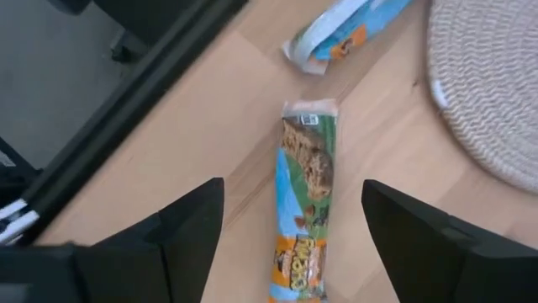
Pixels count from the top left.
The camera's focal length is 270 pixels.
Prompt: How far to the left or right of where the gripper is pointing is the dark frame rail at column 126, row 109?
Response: Left by 4.3 inches

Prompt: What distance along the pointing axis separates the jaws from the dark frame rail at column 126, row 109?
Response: 3.6 inches

